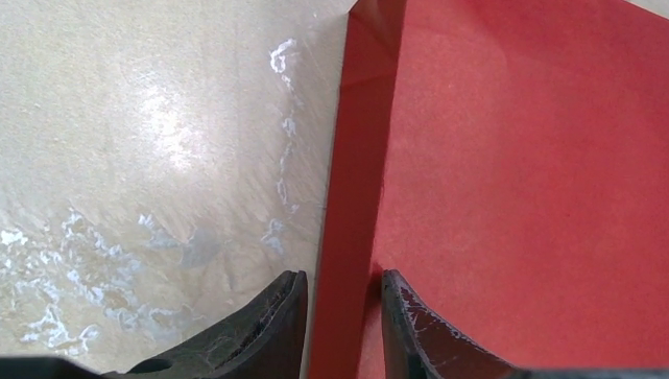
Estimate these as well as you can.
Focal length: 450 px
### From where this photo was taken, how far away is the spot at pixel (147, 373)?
7.0 centimeters

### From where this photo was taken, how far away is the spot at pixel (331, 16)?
22.8 centimeters

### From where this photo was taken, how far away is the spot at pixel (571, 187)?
18.9 centimeters

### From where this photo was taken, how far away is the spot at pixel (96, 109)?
19.5 centimeters

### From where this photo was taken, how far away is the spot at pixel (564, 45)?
18.8 centimeters

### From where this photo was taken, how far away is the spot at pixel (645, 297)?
19.8 centimeters

